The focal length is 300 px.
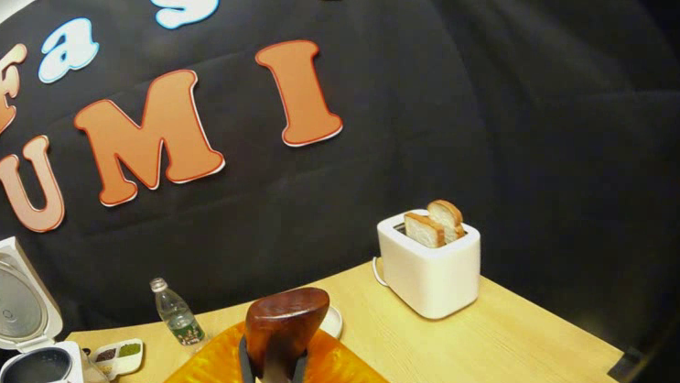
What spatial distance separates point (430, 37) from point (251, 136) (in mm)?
653

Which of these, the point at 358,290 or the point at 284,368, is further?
the point at 358,290

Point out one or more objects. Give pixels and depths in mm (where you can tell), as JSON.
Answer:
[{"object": "dark wooden spoon", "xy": [285, 319], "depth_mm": 90}, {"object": "table", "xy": [504, 376]}, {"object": "small water bottle", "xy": [175, 311]}, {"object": "white plate", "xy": [332, 321], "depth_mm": 501}, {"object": "small divided dish", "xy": [118, 355], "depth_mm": 430}, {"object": "white toaster", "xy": [429, 266], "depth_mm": 406}]

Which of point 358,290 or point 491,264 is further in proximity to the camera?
point 491,264

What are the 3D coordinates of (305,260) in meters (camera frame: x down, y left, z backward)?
(0.203, 0.085, -0.737)

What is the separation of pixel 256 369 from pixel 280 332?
0.030 m

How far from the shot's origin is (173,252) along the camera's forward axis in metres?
0.638

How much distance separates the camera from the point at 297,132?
0.680 m

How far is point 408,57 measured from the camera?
74.6 cm

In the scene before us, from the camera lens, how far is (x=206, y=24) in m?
0.570

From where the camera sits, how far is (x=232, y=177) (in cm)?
65.2

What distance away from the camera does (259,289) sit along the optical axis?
71.7 centimetres

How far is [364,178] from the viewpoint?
74.8 cm

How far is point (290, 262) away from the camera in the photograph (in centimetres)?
72.7

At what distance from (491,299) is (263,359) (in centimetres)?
48.5

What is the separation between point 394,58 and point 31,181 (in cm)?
113.5

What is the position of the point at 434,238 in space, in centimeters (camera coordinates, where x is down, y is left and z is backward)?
(8.1, -15.0, -43.7)

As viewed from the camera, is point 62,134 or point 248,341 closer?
point 248,341
